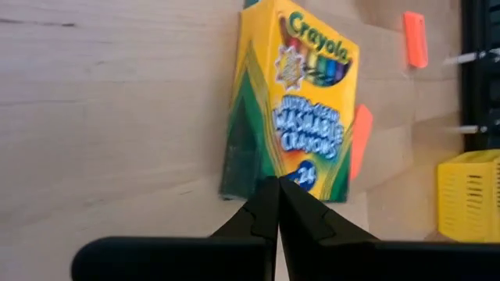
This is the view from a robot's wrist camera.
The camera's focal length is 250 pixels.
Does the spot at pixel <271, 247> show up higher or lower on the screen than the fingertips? lower
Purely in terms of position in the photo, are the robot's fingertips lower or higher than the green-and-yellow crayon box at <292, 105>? lower
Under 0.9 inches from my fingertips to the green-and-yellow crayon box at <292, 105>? no
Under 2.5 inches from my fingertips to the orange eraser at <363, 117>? no
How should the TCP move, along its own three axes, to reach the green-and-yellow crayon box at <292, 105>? right: 0.4 inches / up: 1.2 inches / forward: 1.1 inches
